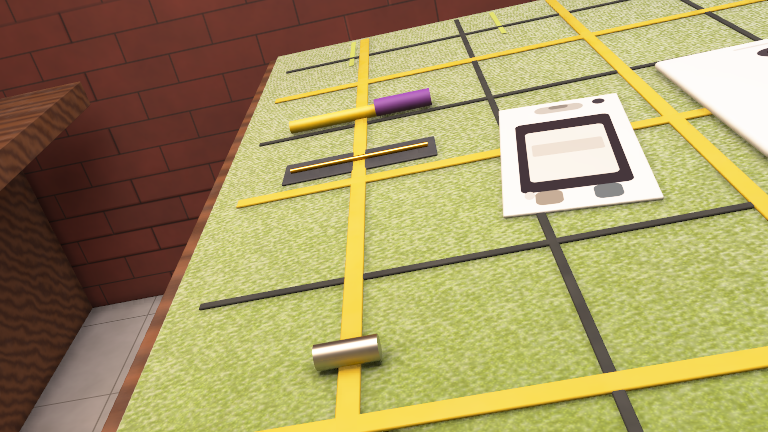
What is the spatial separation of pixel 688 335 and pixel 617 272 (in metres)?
0.079

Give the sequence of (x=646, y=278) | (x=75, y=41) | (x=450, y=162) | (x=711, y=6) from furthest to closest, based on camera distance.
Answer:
1. (x=75, y=41)
2. (x=711, y=6)
3. (x=450, y=162)
4. (x=646, y=278)

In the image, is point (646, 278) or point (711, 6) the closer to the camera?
point (646, 278)

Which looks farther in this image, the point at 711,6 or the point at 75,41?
the point at 75,41

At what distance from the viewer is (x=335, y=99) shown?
3.176 ft

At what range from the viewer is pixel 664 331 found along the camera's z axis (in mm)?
437

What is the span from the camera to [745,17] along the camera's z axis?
90.6 cm

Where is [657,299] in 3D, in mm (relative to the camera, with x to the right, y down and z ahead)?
(182, 56, 465)

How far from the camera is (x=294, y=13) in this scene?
1.670m

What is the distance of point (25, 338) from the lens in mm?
1736

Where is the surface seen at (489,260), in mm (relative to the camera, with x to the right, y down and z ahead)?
(82, 35, 546)

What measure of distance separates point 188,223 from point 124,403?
1485mm

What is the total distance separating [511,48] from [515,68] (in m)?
0.090

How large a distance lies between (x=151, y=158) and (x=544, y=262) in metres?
1.520

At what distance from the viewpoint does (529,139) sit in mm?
713

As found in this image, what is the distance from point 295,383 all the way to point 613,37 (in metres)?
0.701

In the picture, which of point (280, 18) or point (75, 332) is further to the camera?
point (75, 332)

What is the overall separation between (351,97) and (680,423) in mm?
679

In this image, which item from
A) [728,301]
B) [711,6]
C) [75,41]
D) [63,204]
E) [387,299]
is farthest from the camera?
[63,204]

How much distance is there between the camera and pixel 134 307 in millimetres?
2030

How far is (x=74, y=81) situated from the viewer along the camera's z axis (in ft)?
5.720

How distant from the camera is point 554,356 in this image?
439mm

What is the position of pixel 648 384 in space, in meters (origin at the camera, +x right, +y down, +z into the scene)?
(0.151, 0.096, 0.399)
